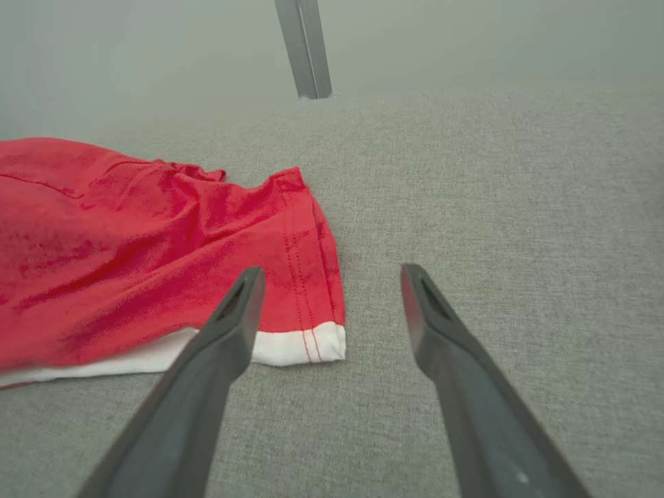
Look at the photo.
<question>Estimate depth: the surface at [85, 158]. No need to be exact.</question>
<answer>25 centimetres</answer>
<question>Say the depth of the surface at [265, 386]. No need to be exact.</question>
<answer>17 centimetres</answer>
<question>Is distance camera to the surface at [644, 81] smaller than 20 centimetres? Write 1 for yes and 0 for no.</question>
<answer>0</answer>
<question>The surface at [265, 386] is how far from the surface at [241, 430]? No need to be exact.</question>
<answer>2 centimetres</answer>
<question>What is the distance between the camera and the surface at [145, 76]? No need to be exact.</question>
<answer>73 centimetres</answer>
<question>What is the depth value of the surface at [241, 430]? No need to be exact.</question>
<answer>16 centimetres</answer>
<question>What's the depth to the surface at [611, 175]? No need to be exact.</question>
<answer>22 centimetres</answer>
